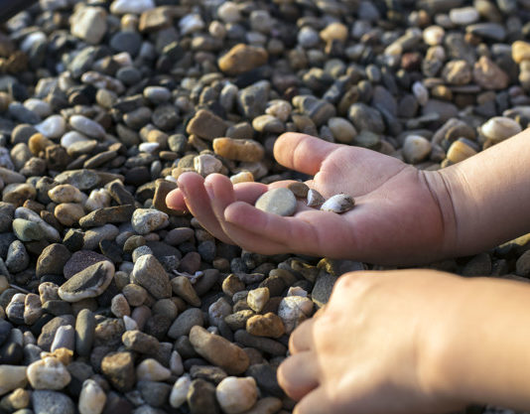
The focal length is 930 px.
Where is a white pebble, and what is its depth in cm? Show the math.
Position in the image: (48, 374)
Opposite edges: (27, 371), (70, 377)
Size in pixels = sqrt((70 - 27)^2 + (377 - 371)^2) = 43 px
True size ≈ 1.5 cm
Depth = focal length * true size / size in pixels = 930 * 1.5 / 43 = 32.4 cm
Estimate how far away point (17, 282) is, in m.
0.372
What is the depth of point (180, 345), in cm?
34.1
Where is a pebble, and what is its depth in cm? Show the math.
Position in the image: (218, 350)
Opposite edges: (190, 332), (245, 368)
Size in pixels = sqrt((245 - 190)^2 + (368 - 332)^2) = 66 px
True size ≈ 2.4 cm
Depth = focal length * true size / size in pixels = 930 * 2.4 / 66 = 33.8 cm
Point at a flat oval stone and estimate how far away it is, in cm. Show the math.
Position in the image: (87, 282)
Opposite edges: (61, 298), (113, 268)
Size in pixels = sqrt((113 - 61)^2 + (298 - 268)^2) = 60 px
True size ≈ 2.3 cm
Depth = focal length * true size / size in pixels = 930 * 2.3 / 60 = 35.6 cm
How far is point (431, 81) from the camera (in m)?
0.505
